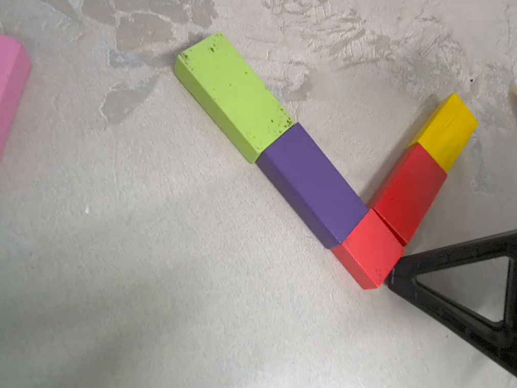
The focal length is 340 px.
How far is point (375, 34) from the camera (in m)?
0.259
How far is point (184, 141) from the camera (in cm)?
17.7
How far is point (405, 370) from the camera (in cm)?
19.6
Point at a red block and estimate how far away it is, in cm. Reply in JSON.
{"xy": [403, 200], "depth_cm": 20.8}
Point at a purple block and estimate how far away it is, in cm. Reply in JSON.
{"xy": [294, 161], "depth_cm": 18.4}
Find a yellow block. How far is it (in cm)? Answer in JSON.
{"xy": [444, 136], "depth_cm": 24.3}
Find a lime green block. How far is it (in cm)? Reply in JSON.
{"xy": [215, 74], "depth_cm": 17.9}
